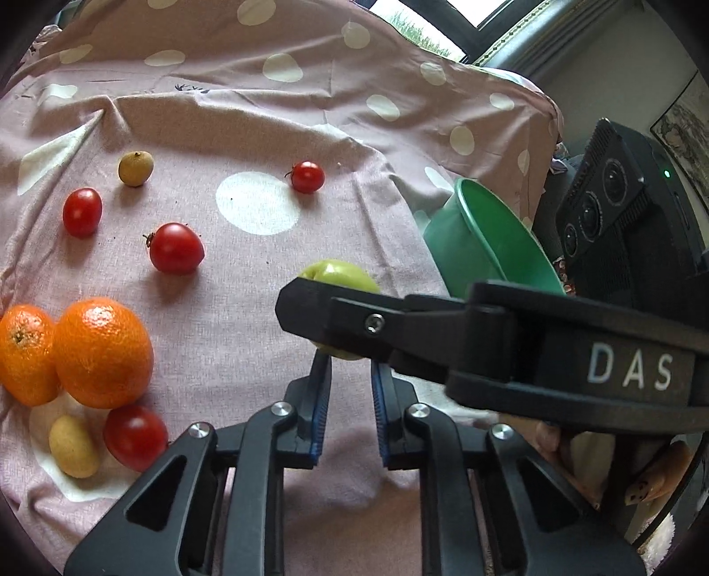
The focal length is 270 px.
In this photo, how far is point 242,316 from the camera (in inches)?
5.47

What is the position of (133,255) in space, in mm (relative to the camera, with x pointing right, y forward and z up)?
(-127, 116, 19)

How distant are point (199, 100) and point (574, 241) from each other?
0.29 meters

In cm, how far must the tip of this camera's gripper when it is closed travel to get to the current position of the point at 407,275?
8.9

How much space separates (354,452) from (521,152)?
704 mm

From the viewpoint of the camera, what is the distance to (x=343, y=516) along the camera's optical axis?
78 millimetres

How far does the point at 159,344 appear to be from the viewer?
0.345 ft

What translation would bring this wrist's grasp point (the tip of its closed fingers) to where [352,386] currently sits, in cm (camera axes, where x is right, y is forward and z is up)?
(-0.2, 1.8, -2.0)

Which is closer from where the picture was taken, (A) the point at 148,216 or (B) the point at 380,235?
(A) the point at 148,216

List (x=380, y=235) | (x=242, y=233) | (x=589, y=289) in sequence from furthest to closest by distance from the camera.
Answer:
(x=380, y=235) → (x=242, y=233) → (x=589, y=289)

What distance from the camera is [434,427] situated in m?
0.07

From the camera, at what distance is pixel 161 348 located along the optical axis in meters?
0.10

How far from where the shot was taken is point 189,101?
157mm

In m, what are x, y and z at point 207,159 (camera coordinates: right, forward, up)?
(-0.121, 0.180, 0.107)

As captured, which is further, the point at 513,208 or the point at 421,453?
the point at 513,208

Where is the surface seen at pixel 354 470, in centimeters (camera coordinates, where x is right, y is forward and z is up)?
(0.0, 10.1, -7.9)

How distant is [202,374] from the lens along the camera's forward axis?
4.38 inches

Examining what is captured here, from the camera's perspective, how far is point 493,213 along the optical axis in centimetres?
29.0

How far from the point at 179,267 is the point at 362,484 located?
0.13m

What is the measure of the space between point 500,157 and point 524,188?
12.3 centimetres

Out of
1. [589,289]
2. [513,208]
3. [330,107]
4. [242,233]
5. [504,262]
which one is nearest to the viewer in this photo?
[589,289]

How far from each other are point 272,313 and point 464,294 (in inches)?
5.16

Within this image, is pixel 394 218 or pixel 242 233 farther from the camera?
pixel 394 218

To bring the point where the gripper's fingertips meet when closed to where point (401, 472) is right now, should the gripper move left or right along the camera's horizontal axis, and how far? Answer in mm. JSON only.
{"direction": "right", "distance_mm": 21}

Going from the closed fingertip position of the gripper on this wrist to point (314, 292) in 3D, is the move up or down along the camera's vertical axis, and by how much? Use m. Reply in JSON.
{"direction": "up", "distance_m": 0.034}

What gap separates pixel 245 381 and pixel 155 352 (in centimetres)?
4.8

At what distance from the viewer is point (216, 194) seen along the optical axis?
6.70 inches
